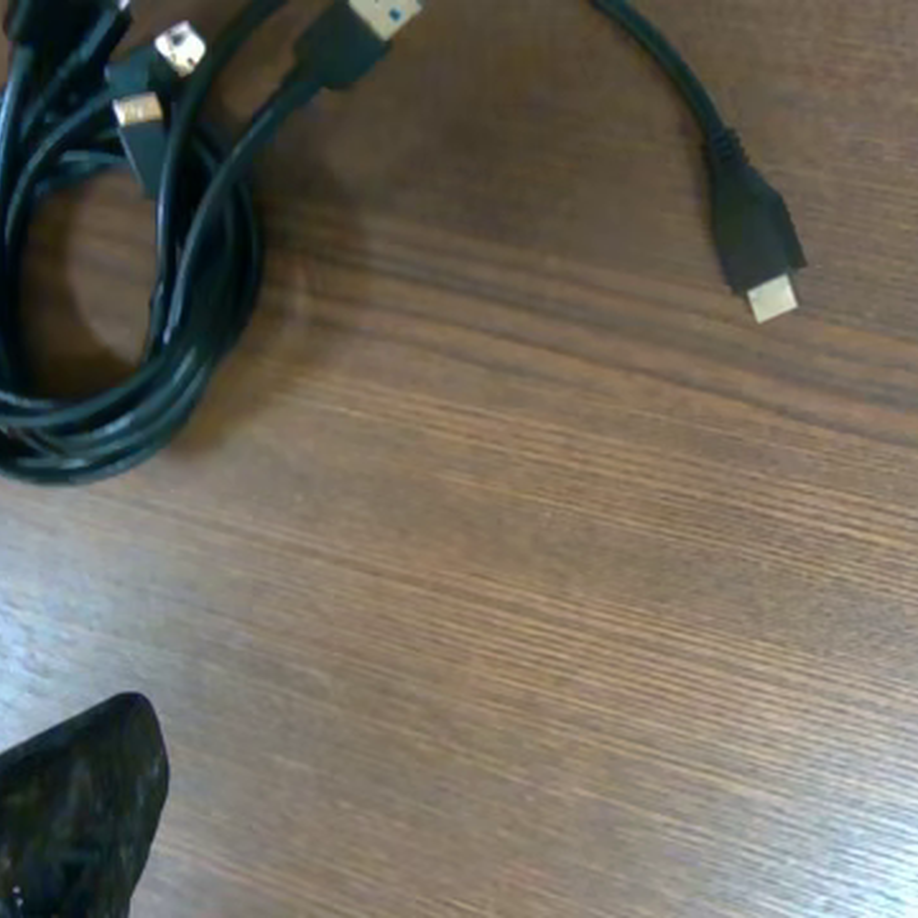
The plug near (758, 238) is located 0.16 m from the end effector's fingertips.
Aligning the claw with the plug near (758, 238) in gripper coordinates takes 0.05 m to the right and 0.03 m up.
